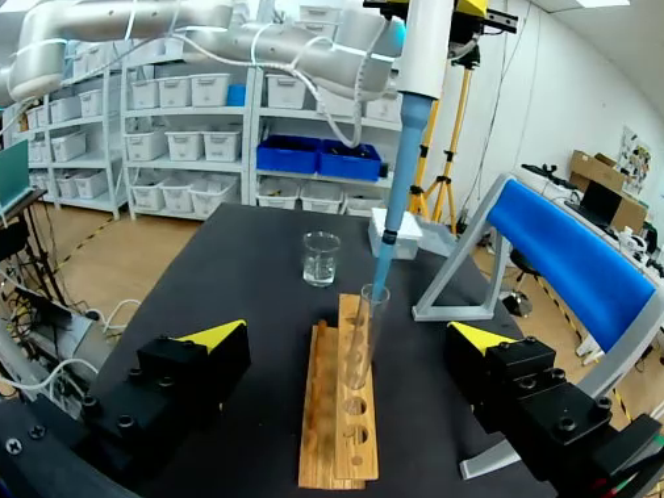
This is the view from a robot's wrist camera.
From the camera's point of view, how much farther is the spot at (489,145) than the rack at (343,409)? Measure in metres. Answer in JSON. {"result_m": 1.96}
Which sits further from the lens, the pipette at (425,28) or the spot at (174,243)? Answer in JSON. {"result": "spot at (174,243)"}
Is the spot at (337,464) nearer to the point the photo was taken from than the spot at (498,36)? Answer in JSON. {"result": true}
How far from the camera would you say the spot at (370,440) is? Measure in metres. Answer in JSON. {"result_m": 0.20}
Measure how far the rack at (343,409) and the pipette at (425,28) are from each other. Measure in metres. Answer in JSON. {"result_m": 0.29}
What is the distance between the camera and the spot at (146,67)? Measure in metres. Answer in JSON. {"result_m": 1.70}
